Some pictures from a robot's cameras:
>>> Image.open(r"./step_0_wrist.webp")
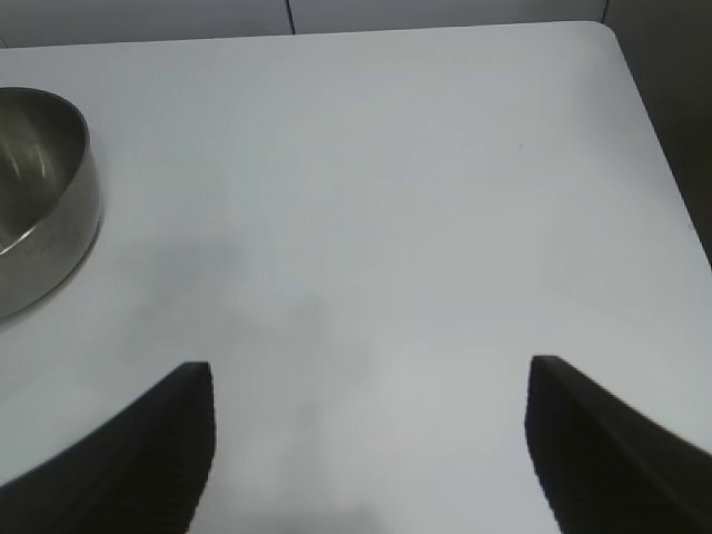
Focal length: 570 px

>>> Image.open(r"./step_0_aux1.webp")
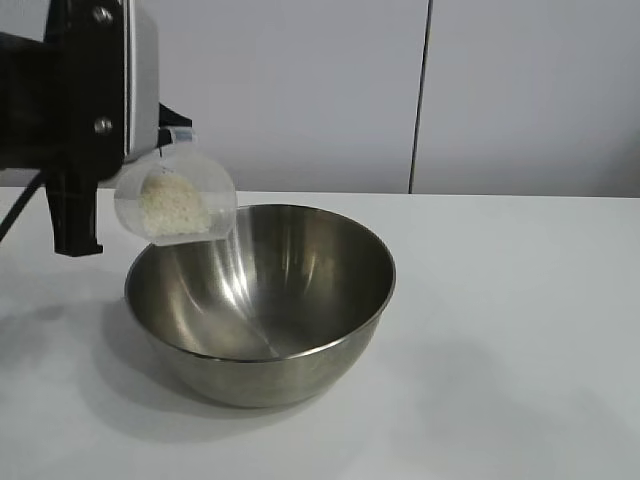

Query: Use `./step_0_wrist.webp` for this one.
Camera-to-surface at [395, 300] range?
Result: 39.5 centimetres.
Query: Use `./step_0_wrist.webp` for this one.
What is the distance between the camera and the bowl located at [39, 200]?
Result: 47.1 centimetres.
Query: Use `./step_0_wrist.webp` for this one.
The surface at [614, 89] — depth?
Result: 52.1 centimetres.
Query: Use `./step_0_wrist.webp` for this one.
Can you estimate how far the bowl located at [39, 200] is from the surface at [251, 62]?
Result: 24.0 centimetres.
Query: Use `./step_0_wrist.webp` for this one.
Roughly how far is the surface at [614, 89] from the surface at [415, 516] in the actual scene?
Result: 41.1 centimetres.
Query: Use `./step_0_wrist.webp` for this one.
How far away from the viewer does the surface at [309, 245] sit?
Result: 42.9 centimetres.
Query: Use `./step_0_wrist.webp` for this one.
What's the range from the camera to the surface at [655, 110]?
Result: 63.9 centimetres.
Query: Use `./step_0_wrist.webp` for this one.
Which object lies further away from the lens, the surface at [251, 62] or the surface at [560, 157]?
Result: The surface at [251, 62].
